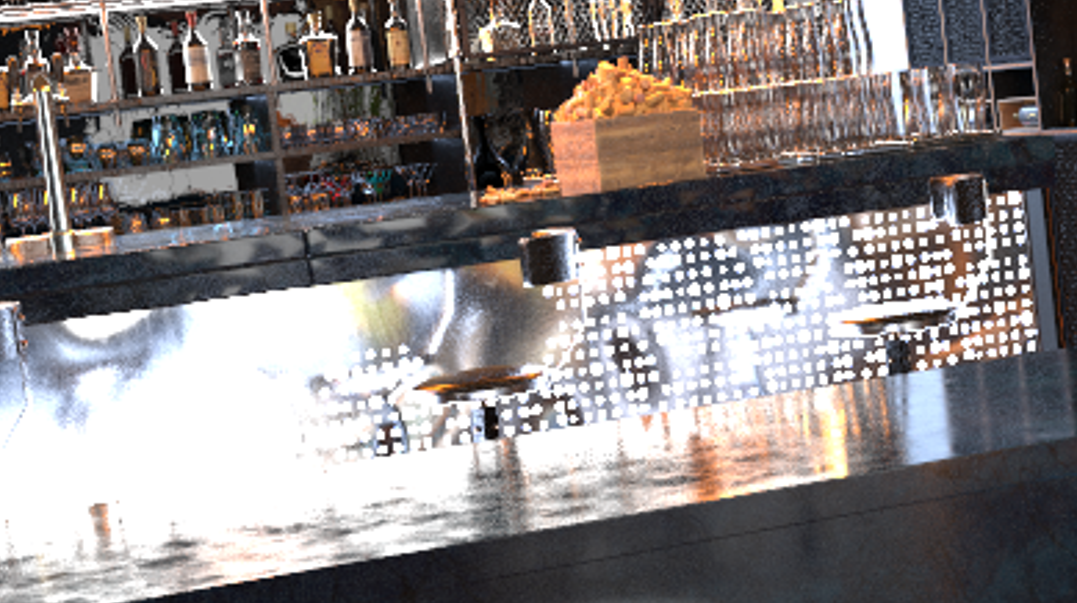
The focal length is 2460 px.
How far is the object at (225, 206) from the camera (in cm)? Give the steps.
Edge pixels: (173, 212), (266, 205)
Physical size ≈ 34.2 cm
Apparent size = √((266 − 173)² + (212 − 205)²) = 93 px
Distance from the camera = focal length × physical size ÷ apparent size = 2460 × 34.2 ÷ 93 = 904.6 cm
